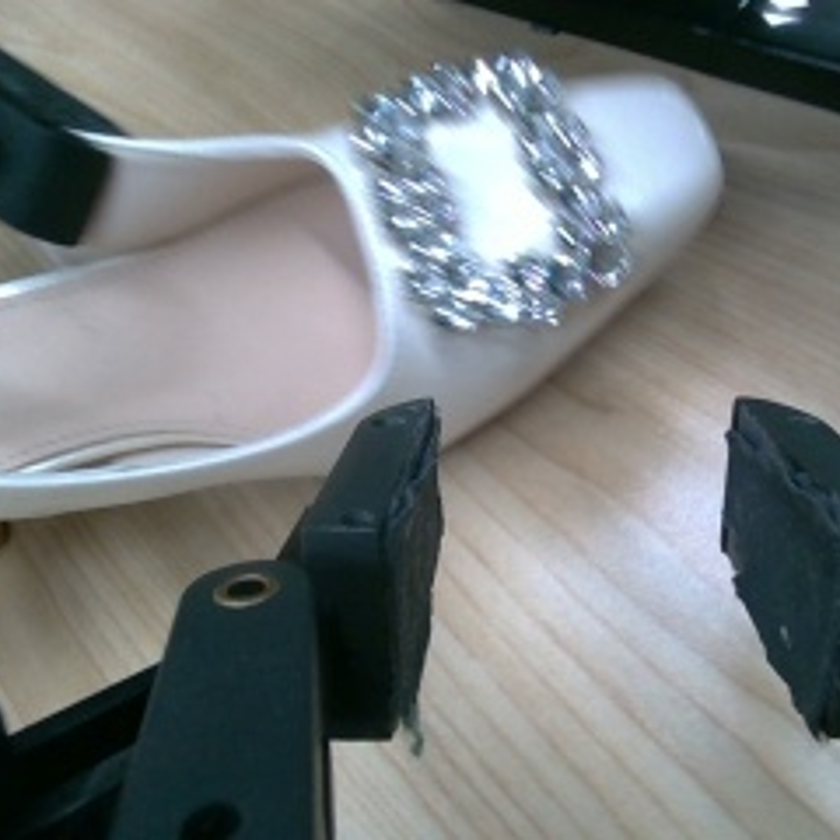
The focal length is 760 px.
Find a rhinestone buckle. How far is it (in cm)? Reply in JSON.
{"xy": [516, 288], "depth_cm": 14.6}
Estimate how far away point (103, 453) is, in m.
0.170
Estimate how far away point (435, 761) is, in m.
0.143
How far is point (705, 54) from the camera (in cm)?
21.0
